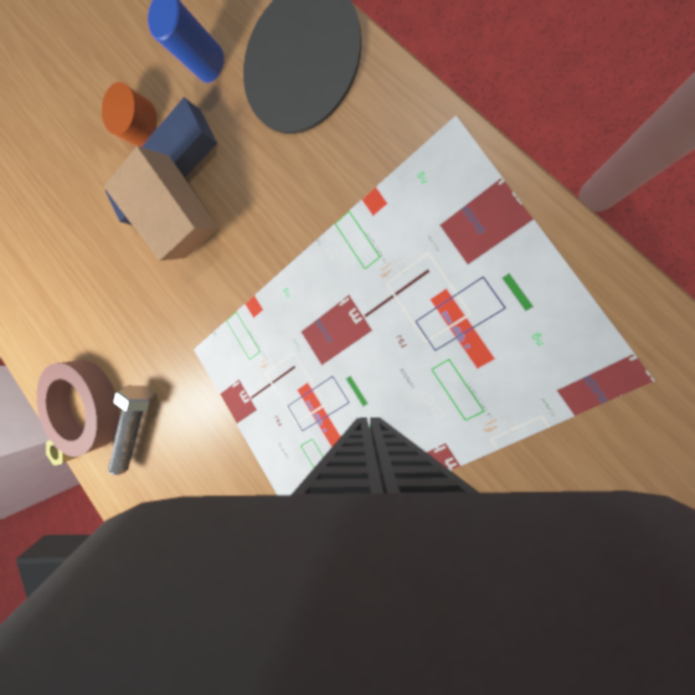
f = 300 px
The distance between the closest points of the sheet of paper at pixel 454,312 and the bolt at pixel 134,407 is 7 cm.
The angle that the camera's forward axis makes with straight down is 21°.
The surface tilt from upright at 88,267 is 90°.
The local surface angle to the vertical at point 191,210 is 1°.
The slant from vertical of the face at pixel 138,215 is 74°.
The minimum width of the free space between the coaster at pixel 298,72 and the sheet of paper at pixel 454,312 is 7 cm.
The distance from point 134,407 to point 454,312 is 32 cm.
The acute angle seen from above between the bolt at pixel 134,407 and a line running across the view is 66°.
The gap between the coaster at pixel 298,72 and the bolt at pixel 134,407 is 28 cm.
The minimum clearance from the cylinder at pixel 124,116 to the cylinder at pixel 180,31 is 6 cm.
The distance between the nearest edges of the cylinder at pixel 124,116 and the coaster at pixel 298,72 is 11 cm.
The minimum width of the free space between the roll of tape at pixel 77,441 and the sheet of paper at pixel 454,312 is 14 cm.
